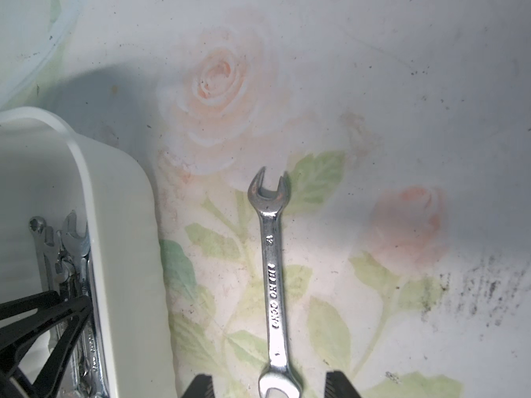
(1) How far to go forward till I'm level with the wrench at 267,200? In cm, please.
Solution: 10.2
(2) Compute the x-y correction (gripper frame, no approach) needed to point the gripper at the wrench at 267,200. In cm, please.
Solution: right: 0.3, up: 2.6
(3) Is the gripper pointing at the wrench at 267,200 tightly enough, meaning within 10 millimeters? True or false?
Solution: false
